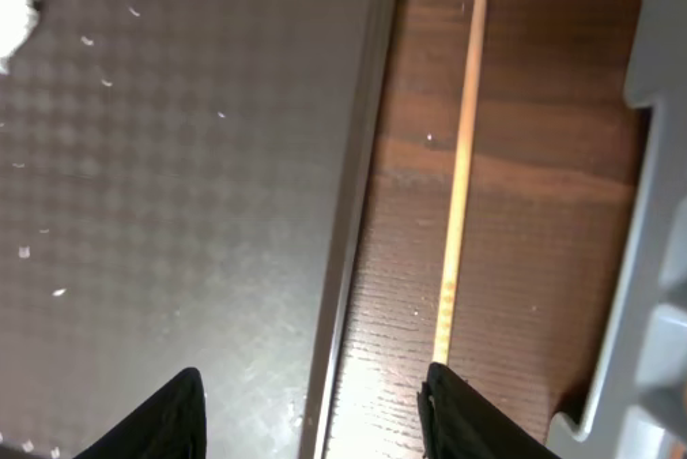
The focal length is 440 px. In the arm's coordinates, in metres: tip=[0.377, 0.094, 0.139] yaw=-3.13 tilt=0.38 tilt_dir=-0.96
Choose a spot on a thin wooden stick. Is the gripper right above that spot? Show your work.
Thin wooden stick: at (478, 21)
Spot straight below the gripper: (368, 276)
Error right in the picture ~ 0.050 m
Error up in the picture ~ 0.127 m
Picture right, in the arm's axes = (cos(yaw), sin(yaw)) = (cos(-3.13), sin(-3.13)) = (-1.000, -0.012)
Picture up, in the arm's axes = (-sin(yaw), cos(yaw)) = (0.012, -1.000)
Move = error right * picture right + error up * picture up = 0.050 * (-1.000, -0.012) + 0.127 * (0.012, -1.000) = (-0.048, -0.128) m
Target = tip + move = (0.377, 0.094) + (-0.048, -0.128) = (0.329, -0.034) m
Distance to move = sqrt((-0.048)**2 + (-0.128)**2) = 0.137 m
Lined up (within 0.02 m)? 0.137 >= 0.02, so no
